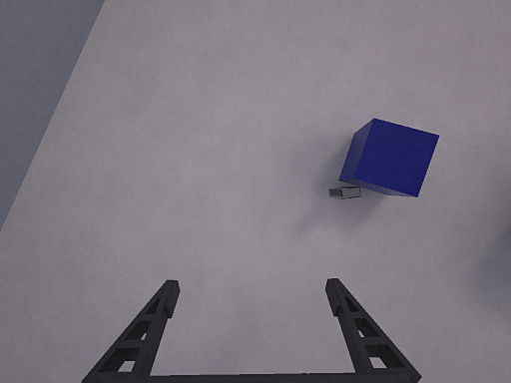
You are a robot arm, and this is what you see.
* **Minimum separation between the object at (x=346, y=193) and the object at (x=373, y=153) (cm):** 0.5
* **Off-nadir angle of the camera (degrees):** 7
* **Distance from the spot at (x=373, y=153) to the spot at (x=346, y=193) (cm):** 3.7
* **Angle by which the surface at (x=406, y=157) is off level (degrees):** 0
